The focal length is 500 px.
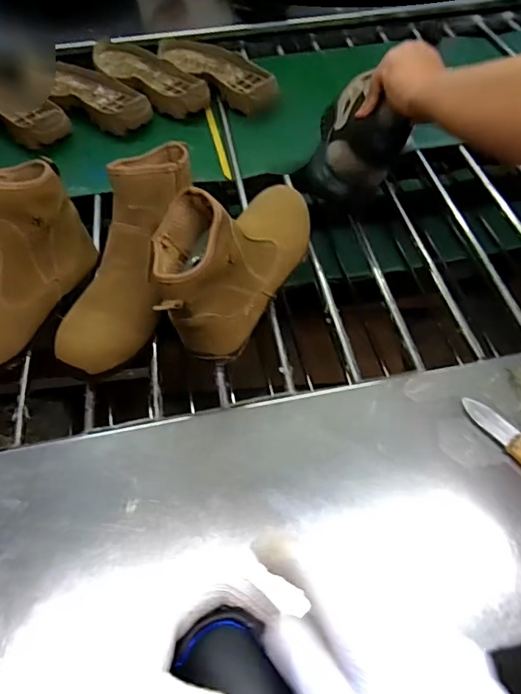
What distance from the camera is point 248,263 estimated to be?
21.02 inches

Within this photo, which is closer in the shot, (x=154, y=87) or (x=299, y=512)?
(x=299, y=512)

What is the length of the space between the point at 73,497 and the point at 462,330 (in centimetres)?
44.4

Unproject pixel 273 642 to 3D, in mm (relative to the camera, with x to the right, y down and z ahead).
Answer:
(7, 158, 270)

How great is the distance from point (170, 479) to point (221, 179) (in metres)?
0.49

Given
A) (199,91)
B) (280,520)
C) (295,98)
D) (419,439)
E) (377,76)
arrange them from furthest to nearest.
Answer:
(295,98) → (199,91) → (377,76) → (419,439) → (280,520)

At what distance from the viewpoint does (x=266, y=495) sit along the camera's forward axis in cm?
44.0

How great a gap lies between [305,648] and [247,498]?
189 mm

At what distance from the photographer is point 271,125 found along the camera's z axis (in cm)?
92.7

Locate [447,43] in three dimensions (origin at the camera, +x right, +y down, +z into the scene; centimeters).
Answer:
(37.4, -61.0, 101.1)

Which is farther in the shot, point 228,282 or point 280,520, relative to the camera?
point 228,282

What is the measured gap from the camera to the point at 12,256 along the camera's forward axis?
1.731 feet

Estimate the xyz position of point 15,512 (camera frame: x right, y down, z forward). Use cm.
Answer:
(-20.8, 14.0, 42.8)

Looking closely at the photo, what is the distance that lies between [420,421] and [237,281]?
22.6 centimetres

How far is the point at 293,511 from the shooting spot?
42.8cm

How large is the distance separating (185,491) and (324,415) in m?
0.14

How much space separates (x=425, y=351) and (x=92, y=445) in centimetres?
82.6

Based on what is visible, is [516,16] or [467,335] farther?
[516,16]

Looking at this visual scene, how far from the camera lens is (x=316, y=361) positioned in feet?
3.08

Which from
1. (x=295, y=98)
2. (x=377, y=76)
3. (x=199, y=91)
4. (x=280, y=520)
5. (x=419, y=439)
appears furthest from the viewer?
(x=295, y=98)

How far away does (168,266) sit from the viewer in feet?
1.58

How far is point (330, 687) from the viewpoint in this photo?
0.775ft

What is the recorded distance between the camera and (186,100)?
807 millimetres
